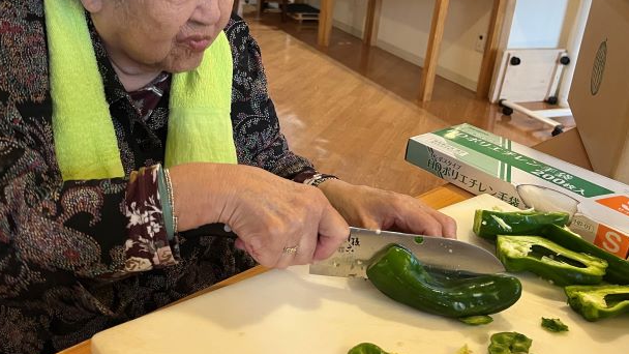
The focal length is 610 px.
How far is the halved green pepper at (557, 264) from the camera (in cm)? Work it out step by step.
Edge pixels: (495, 246), (604, 276)
Real span ≈ 14.8 cm
Span in the image = √((604 - 495)² + (276 - 246)²) = 113 px
Depth = focal length × real span / span in the image = 610 × 14.8 / 113 = 79.9 cm
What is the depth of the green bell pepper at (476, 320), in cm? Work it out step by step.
Edge pixels: (460, 321), (493, 319)
Real span ≈ 3.8 cm
Span in the image = √((493 - 460)² + (321 - 319)²) = 33 px
Depth = focal length × real span / span in the image = 610 × 3.8 / 33 = 70.2 cm
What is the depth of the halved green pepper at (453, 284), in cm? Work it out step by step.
Edge pixels: (367, 267), (512, 305)
Real span ≈ 17.5 cm
Span in the image = √((512 - 367)² + (305 - 267)²) = 150 px
Depth = focal length × real span / span in the image = 610 × 17.5 / 150 = 71.2 cm
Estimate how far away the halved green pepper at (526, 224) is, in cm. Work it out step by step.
Edge pixels: (473, 223), (568, 225)
Real span ≈ 13.4 cm
Span in the image = √((568 - 473)² + (225 - 223)²) = 95 px
Depth = focal length × real span / span in the image = 610 × 13.4 / 95 = 86.0 cm
